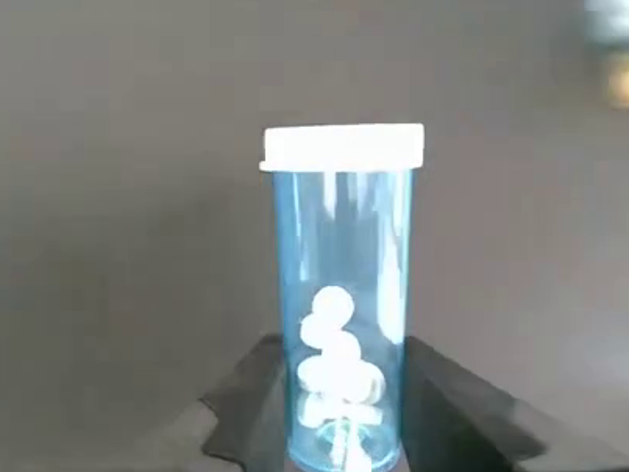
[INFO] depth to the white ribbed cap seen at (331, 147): 7.8 cm
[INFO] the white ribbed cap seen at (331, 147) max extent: 2.6 cm
